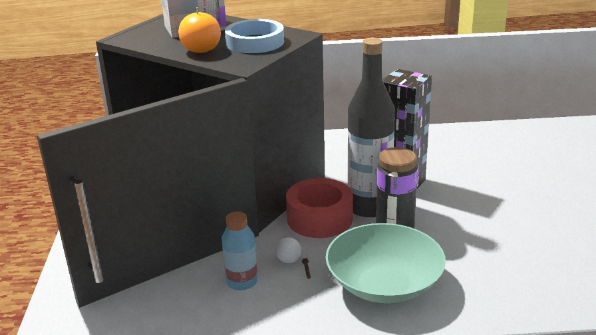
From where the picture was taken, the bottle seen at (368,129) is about 45.8 inches away.
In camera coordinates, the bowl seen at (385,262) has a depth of 44.5 inches.
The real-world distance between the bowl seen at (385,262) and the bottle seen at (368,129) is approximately 8.2 inches.
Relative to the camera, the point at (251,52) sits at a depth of 45.7 inches.
